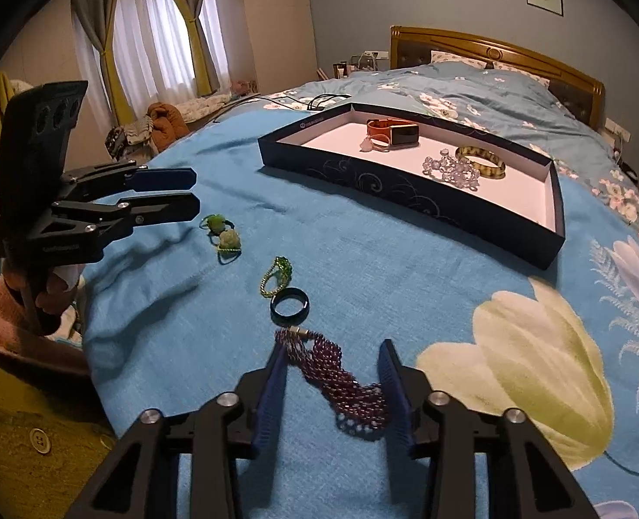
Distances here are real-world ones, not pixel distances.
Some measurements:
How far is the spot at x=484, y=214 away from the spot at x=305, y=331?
Around 5.6 in, point to point.

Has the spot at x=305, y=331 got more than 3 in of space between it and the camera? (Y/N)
Y

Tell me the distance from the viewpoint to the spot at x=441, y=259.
6.3 in or so.

